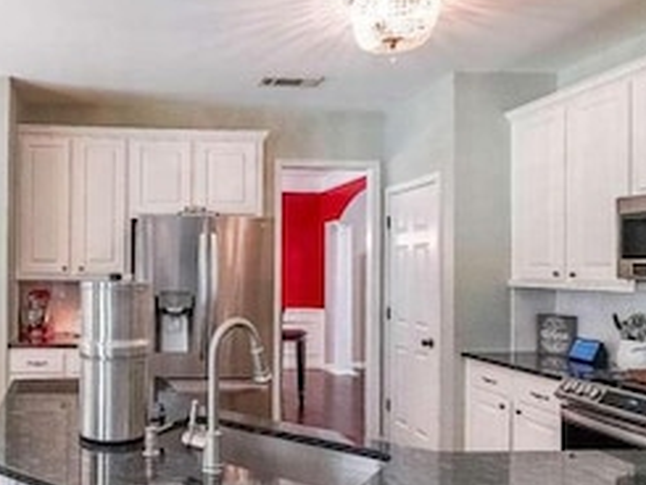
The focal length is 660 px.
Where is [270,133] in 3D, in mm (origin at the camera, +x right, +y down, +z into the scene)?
(-460, -825, 5098)

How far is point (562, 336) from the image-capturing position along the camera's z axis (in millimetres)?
4269

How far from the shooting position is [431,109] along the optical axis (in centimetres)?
478

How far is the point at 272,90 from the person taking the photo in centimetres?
475

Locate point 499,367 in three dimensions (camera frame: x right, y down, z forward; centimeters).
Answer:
(88, 69, 391)

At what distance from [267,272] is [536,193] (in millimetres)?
1718

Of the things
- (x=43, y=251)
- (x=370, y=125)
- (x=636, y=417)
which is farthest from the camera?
(x=370, y=125)

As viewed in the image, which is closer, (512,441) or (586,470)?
(586,470)

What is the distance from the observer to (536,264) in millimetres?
4190

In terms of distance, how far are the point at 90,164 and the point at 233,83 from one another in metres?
1.15

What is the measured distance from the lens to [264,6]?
3.22 meters

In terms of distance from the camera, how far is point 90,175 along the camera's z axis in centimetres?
451

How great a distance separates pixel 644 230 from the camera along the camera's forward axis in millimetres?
3421

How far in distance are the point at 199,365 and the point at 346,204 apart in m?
4.97

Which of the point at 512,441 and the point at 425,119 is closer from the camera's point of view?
the point at 512,441

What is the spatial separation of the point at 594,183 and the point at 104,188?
9.74 feet

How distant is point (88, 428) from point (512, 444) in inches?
104

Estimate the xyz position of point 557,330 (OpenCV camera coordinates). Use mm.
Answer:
(1273, 528, 4300)

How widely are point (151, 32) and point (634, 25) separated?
2.44 metres

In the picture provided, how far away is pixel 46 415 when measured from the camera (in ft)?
6.15

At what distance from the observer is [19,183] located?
4.32m

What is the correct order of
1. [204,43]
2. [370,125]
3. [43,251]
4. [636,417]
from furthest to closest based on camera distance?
[370,125], [43,251], [204,43], [636,417]

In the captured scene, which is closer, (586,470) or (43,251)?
(586,470)
